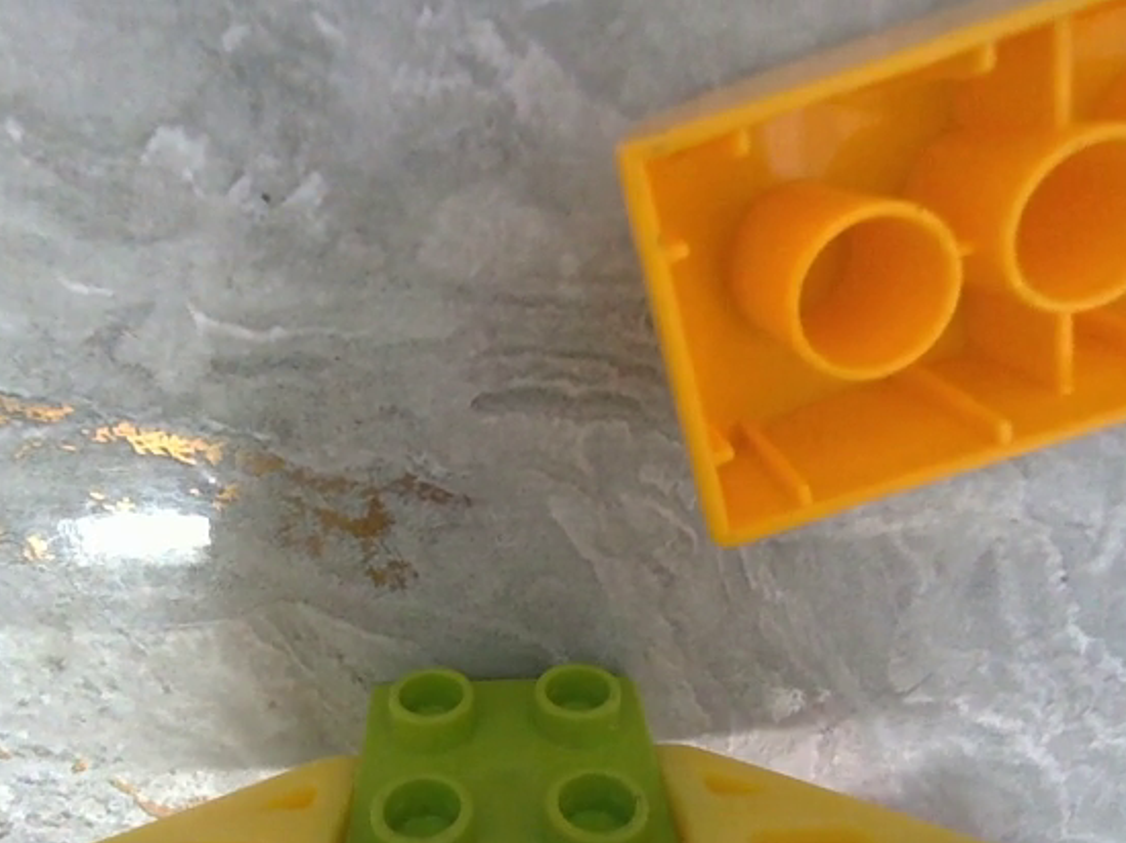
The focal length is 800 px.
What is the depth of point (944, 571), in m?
0.09
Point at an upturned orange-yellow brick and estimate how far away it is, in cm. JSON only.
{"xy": [907, 260], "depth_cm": 5.8}
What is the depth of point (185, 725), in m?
0.10
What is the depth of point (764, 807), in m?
0.07
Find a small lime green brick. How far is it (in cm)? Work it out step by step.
Pixel: (508, 823)
Edge pixels: (351, 820), (670, 820)
Span in the image = 670 - 351 = 319 px
True span ~ 3.1 cm
Distance = focal length * true span / span in the image = 800 * 3.1 / 319 = 7.8 cm
